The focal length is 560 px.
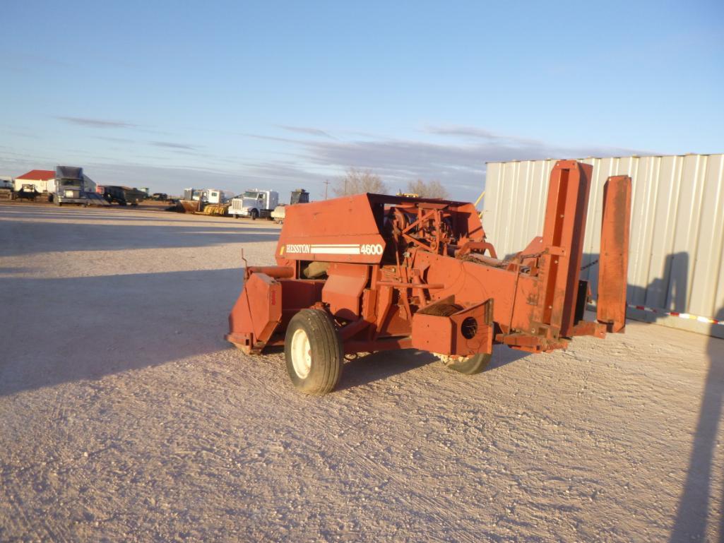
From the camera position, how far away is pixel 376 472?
4.06 m

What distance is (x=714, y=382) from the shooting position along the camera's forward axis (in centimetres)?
702

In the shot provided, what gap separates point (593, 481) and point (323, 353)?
254 centimetres

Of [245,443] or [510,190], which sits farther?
[510,190]

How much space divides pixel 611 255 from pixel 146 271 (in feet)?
37.7

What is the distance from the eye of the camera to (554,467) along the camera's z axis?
4312mm

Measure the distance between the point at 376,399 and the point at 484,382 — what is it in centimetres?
151

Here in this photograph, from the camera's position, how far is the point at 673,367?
7625mm

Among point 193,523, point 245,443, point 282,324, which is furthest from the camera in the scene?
point 282,324

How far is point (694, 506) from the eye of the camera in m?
3.84

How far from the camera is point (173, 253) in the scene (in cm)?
1762

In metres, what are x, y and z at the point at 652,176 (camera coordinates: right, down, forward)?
(5.52, -1.80, 10.72)

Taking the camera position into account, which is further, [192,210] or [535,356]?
[192,210]

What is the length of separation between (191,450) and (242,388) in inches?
60.2

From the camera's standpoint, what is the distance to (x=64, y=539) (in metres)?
3.09

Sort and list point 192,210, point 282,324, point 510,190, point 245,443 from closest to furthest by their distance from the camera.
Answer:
point 245,443 < point 282,324 < point 510,190 < point 192,210

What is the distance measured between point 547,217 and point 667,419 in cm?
270

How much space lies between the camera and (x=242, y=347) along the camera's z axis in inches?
270

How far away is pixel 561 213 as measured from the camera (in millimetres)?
4367

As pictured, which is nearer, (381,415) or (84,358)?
(381,415)

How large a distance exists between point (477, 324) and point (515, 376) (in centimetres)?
215

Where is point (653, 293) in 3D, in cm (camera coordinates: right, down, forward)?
(552, 41, 1068)

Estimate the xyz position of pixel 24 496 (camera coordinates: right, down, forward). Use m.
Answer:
(-2.09, 1.39, 3.48)
